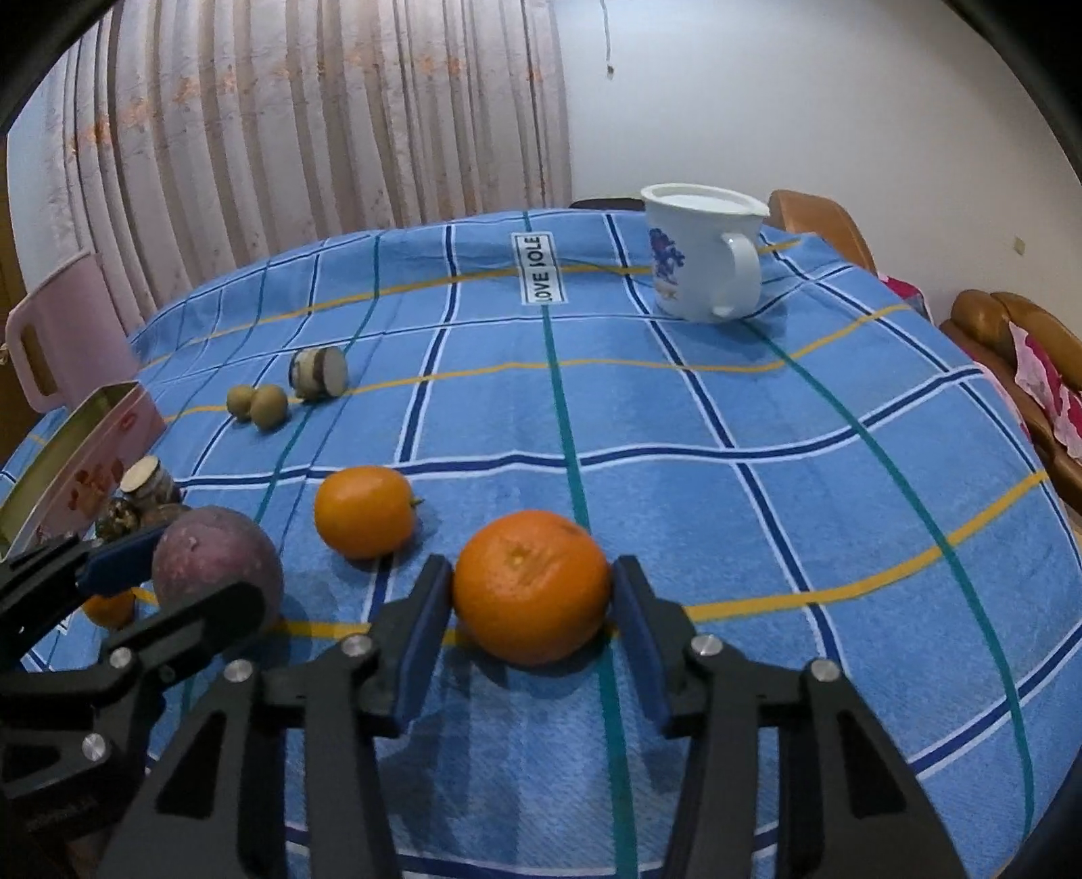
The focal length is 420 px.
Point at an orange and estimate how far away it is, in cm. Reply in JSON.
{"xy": [531, 590], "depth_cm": 10.2}
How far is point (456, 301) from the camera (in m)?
0.332
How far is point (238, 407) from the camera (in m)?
0.227
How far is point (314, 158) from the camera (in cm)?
94.1
